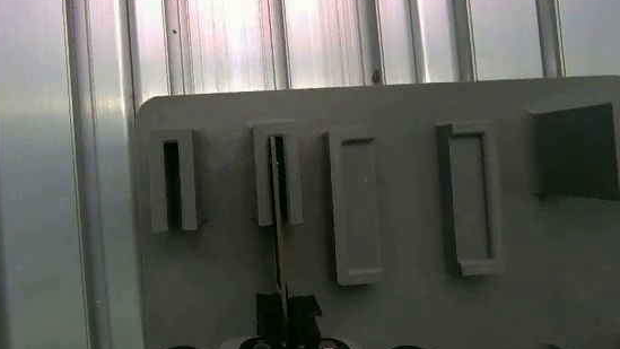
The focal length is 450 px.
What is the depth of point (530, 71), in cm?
18.9
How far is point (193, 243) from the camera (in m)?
0.17
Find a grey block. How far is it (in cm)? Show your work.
Pixel: (576, 137)
Edge pixels: (575, 107), (577, 195)
Span in pixels = sqrt((577 - 575)^2 + (195 - 107)^2) = 88 px
Actual span ≈ 3.2 cm
Depth = focal length * actual span / span in pixels = 450 * 3.2 / 88 = 16.4 cm
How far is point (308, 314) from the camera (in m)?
0.14
